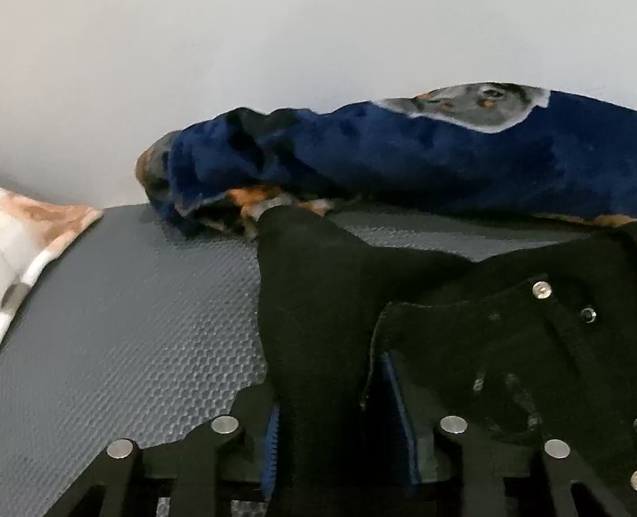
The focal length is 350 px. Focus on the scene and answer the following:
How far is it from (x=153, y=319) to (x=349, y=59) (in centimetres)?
25.9

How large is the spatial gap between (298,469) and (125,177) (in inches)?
14.82

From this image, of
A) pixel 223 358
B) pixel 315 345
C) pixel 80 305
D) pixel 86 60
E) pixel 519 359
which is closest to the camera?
pixel 315 345

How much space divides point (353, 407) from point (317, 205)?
0.18m

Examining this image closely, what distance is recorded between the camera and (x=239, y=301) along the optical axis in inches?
8.23

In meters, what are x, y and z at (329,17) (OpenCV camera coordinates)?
(0.007, -0.206, 0.252)

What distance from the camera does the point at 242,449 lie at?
72mm

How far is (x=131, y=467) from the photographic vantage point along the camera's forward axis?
0.194 ft

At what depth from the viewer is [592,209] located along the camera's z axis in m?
0.22

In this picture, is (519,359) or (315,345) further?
(519,359)

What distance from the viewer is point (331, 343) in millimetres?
108

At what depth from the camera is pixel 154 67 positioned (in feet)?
0.93

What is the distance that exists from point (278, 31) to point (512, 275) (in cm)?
26.8

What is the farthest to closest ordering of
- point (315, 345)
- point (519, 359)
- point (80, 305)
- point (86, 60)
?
1. point (86, 60)
2. point (80, 305)
3. point (519, 359)
4. point (315, 345)

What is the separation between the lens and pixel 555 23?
217 millimetres

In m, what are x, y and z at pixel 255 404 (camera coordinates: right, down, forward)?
(-0.017, 0.039, 0.088)

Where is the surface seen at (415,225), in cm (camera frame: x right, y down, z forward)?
(7.2, -2.5, 25.7)

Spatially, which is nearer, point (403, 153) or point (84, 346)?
point (84, 346)

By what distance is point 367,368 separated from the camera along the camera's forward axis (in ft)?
0.36

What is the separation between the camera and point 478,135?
8.33 inches

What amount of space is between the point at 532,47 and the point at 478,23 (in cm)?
5.7

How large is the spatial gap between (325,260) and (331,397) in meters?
0.05
